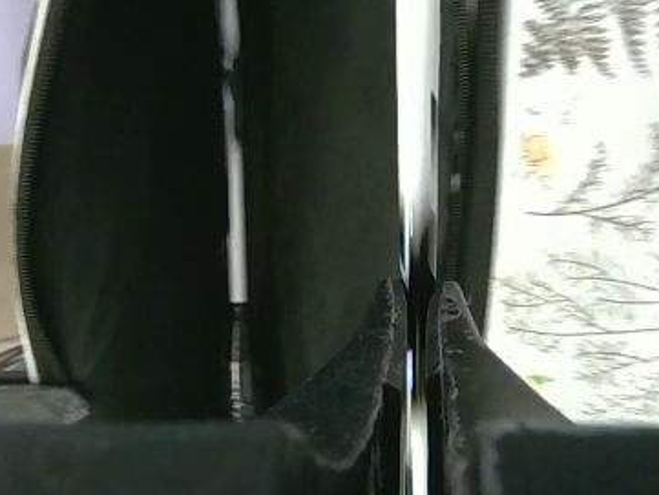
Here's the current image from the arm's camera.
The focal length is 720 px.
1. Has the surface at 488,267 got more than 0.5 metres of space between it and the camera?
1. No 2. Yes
1
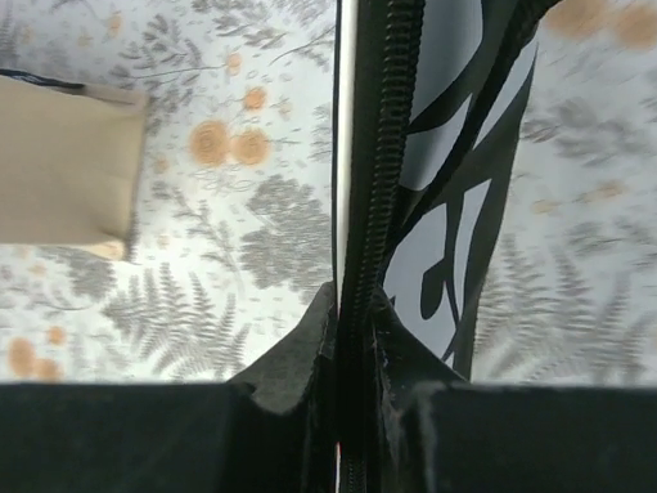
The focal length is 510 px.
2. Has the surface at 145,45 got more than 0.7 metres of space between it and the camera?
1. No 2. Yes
1
